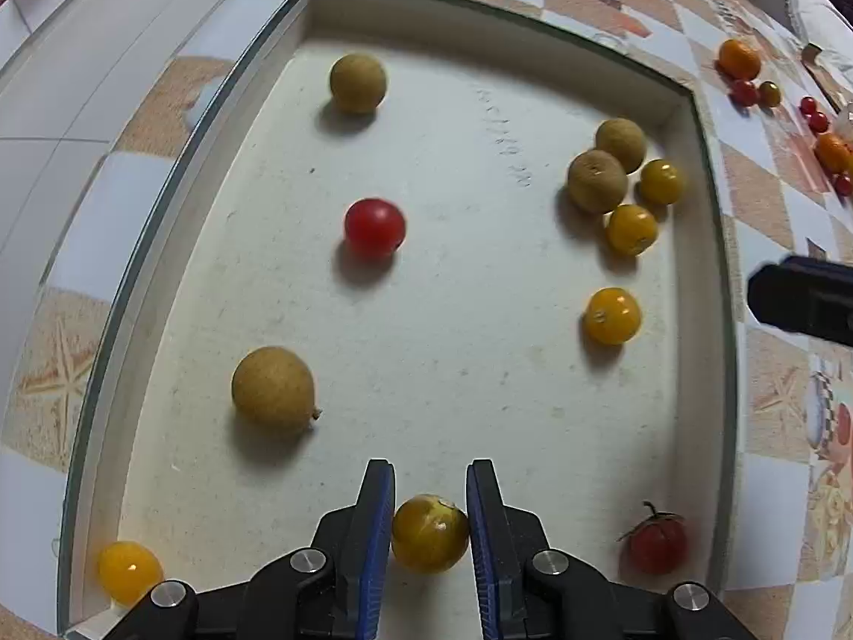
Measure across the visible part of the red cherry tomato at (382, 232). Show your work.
True size ≈ 2.1 cm
Endpoints: (343, 232), (405, 232)
Size in the image = 405 − 343 = 62 px
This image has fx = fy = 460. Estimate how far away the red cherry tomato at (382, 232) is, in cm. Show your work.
Distance = focal length × true size ÷ size in the image = 460 × 2.1 ÷ 62 = 15.6 cm
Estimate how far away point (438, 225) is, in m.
0.171
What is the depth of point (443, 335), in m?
0.160
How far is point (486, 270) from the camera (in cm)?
17.0
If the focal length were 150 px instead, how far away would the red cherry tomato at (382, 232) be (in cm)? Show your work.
Distance = focal length × true size ÷ size in the image = 150 × 2.1 ÷ 62 = 5.1 cm
